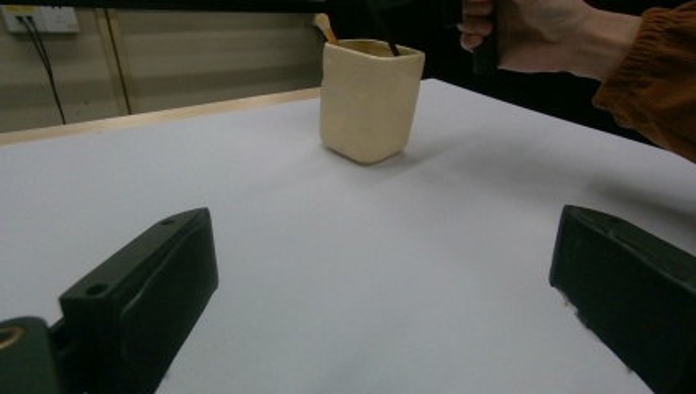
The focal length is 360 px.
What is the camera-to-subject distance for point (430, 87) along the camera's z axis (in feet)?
2.234

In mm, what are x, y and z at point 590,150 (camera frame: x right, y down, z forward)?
(331, -65, 485)

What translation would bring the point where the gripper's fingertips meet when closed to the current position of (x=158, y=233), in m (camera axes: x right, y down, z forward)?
(-0.048, 0.000, -0.042)

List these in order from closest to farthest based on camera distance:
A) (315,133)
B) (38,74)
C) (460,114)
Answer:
1. (315,133)
2. (460,114)
3. (38,74)

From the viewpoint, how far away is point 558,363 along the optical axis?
197mm

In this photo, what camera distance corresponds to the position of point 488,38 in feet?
1.126

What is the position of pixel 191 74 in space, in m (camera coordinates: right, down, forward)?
(-0.663, -0.518, 1.492)

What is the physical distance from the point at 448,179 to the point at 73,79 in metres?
1.391

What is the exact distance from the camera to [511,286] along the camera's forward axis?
0.805 feet

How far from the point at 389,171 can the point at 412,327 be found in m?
0.193

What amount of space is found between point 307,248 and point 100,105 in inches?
55.61

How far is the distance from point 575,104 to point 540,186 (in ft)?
2.316

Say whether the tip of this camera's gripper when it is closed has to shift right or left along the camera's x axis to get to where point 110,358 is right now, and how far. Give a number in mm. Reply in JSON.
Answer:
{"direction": "left", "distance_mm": 47}

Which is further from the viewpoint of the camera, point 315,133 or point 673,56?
point 315,133

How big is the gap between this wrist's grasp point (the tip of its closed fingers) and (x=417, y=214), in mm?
202

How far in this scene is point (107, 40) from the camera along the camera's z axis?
1.227 meters

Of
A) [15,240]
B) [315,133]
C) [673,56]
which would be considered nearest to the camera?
[15,240]

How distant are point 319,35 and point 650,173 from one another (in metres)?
1.735

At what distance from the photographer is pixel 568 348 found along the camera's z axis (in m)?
0.206

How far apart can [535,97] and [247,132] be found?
35.32 inches

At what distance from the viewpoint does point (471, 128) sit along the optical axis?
1.673 ft

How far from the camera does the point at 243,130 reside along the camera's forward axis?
1.379 ft

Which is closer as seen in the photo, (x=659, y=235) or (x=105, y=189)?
(x=105, y=189)

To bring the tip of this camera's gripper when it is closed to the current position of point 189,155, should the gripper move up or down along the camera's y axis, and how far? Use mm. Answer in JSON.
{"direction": "up", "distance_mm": 50}

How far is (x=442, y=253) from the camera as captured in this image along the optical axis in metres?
0.268

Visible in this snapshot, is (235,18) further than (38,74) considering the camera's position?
Yes

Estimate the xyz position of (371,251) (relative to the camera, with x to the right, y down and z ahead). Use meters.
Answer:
(0.017, 0.040, 0.262)
